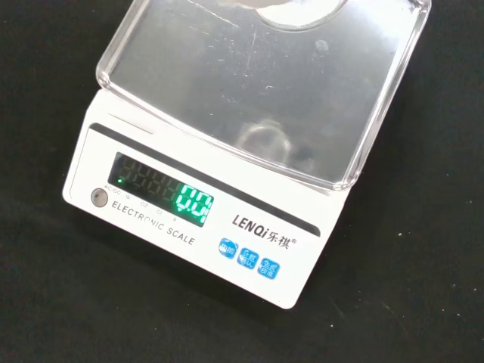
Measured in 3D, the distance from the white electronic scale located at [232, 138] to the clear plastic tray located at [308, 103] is 5.7 centimeters.
